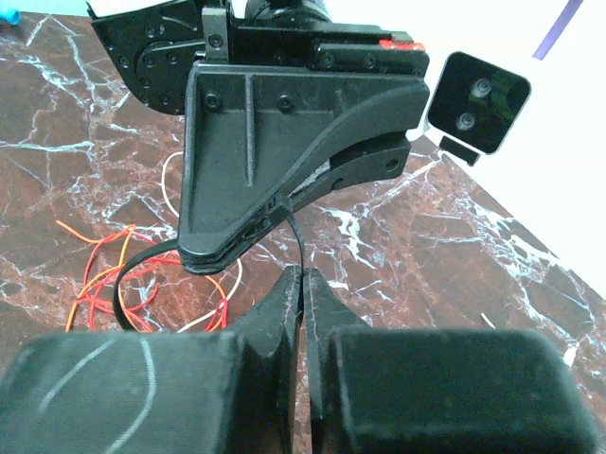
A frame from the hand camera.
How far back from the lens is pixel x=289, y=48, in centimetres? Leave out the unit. 15.8
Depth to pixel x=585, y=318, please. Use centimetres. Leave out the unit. 46.0
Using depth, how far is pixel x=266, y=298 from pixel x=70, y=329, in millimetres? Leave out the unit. 225
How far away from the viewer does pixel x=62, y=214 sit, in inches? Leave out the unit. 12.6
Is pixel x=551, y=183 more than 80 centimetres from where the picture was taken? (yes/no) no
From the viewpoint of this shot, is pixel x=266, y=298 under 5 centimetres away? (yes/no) no
